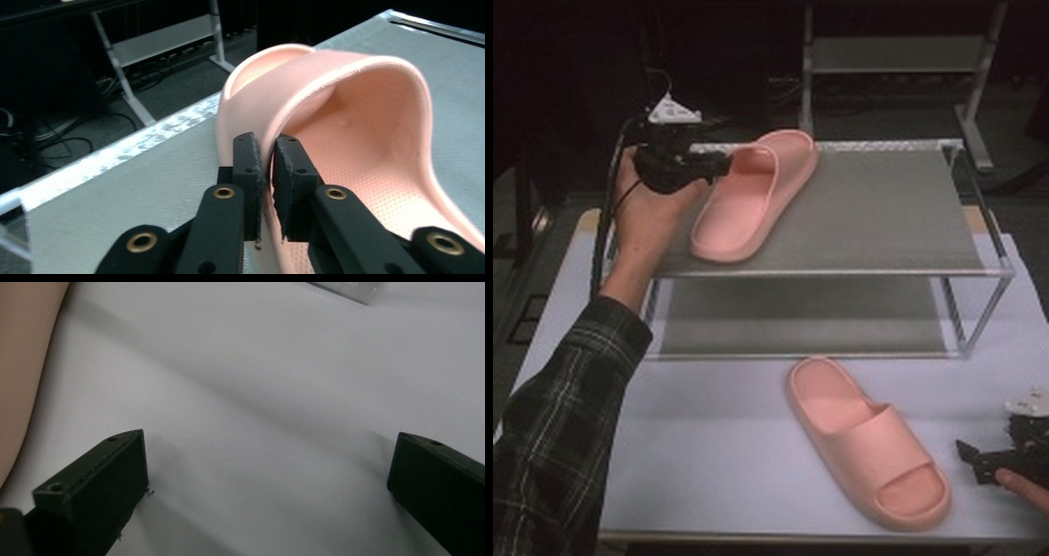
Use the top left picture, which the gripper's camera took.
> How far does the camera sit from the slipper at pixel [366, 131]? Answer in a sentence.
Along the camera's viewing axis, the slipper at pixel [366, 131] is 0.181 m out.
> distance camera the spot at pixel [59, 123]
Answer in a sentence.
The distance from the camera to the spot at pixel [59, 123] is 1.530 m.
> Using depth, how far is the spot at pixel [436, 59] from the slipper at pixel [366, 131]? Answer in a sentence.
The actual distance between the spot at pixel [436, 59] and the slipper at pixel [366, 131] is close to 0.167 m.
